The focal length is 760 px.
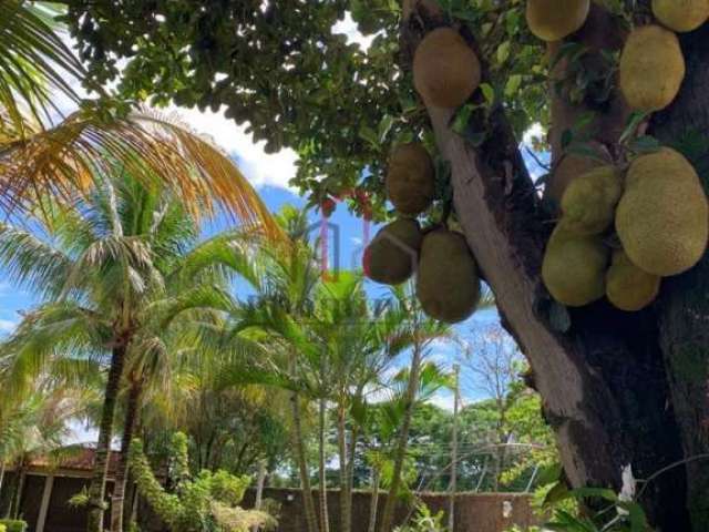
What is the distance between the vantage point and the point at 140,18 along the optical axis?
2635 millimetres

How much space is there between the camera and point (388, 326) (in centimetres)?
765

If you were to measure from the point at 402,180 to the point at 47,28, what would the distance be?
1.68 meters

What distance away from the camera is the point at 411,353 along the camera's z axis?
7.91 metres

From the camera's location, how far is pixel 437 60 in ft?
5.28

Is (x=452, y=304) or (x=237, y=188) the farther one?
(x=237, y=188)

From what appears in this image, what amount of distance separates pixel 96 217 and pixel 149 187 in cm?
545

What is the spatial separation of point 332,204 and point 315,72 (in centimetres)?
49

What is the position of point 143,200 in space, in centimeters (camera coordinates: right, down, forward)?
(-266, -83, 955)

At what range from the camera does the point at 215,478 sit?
11844 mm

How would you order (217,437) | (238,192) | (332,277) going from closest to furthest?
(238,192) → (332,277) → (217,437)

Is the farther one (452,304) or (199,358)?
(199,358)

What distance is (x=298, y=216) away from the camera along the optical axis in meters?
8.13

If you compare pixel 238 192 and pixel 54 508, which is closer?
pixel 238 192

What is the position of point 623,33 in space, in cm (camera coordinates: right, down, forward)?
(61, -52, 171)

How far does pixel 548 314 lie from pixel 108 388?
8.18m

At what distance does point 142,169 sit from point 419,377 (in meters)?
4.77

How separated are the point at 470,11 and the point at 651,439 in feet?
3.23

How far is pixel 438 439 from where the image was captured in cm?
2547

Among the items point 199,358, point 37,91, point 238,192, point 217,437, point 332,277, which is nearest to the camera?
point 37,91

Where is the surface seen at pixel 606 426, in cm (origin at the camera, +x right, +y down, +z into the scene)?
(44, 28, 132)

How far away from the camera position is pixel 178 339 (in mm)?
9633

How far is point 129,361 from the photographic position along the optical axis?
363 inches
